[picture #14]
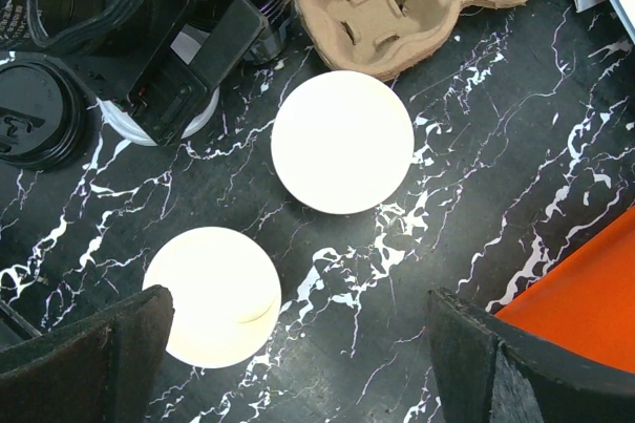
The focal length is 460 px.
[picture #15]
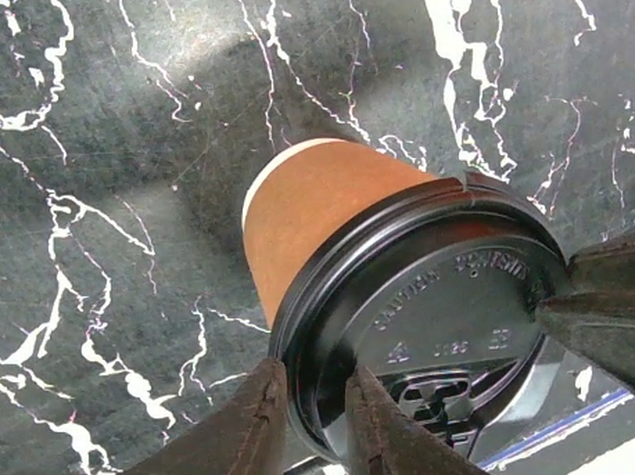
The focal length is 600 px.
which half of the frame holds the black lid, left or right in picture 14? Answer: left
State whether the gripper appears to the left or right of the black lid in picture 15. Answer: left
